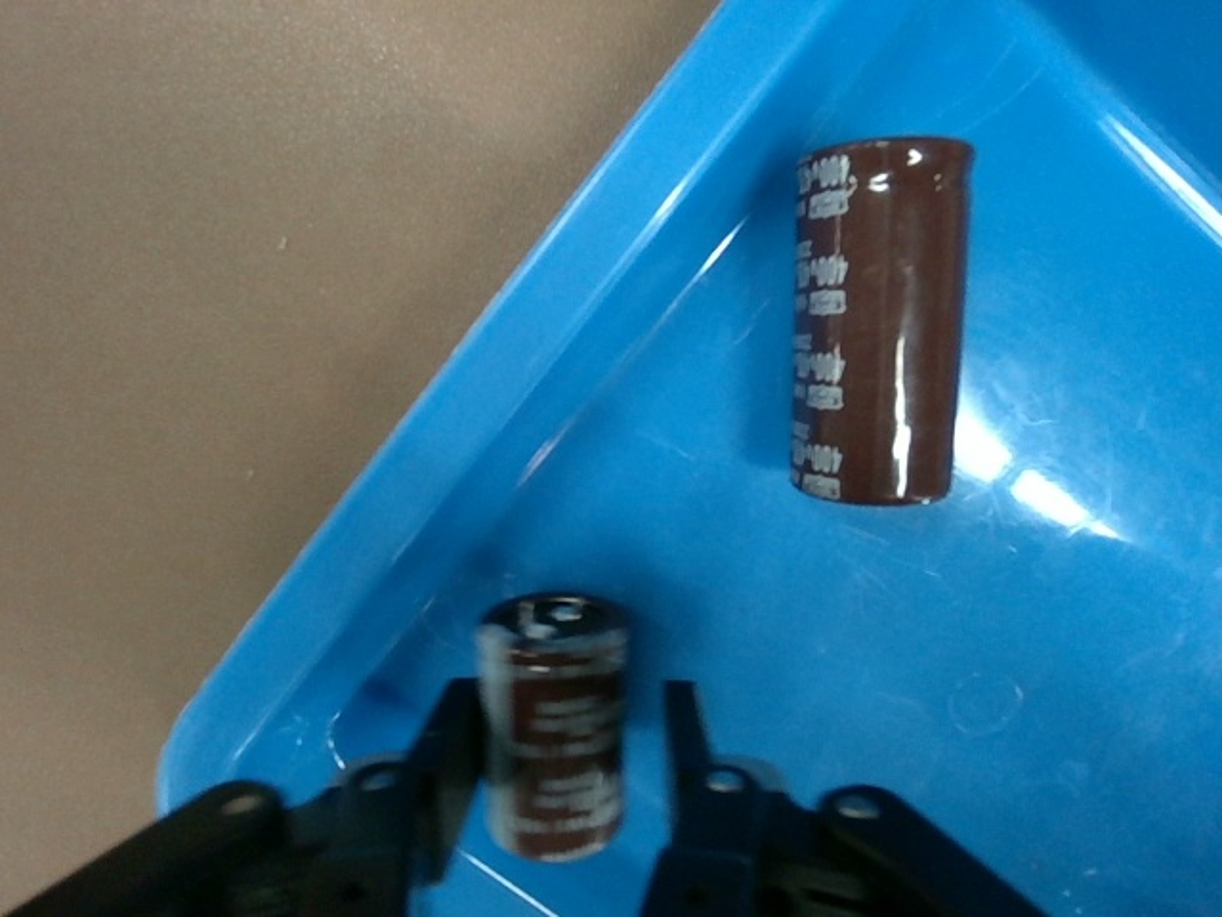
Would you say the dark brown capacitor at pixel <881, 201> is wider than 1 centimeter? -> yes
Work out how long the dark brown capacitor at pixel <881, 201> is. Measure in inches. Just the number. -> 2.4
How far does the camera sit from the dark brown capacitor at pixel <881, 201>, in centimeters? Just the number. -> 12.0
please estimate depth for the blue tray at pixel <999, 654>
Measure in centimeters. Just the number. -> 16.5
